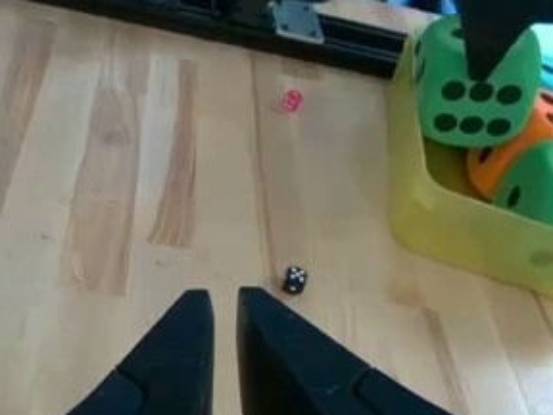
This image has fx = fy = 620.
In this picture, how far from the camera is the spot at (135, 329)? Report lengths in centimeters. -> 36.2 cm.
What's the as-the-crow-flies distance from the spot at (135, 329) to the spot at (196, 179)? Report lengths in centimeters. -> 14.6 cm.
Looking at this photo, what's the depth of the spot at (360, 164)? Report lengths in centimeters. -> 55.5 cm.
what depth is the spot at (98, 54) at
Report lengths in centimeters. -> 54.5 cm.
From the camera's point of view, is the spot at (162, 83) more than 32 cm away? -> Yes.
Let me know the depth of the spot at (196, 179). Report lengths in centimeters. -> 47.2 cm.
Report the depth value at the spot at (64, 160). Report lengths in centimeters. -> 43.9 cm.
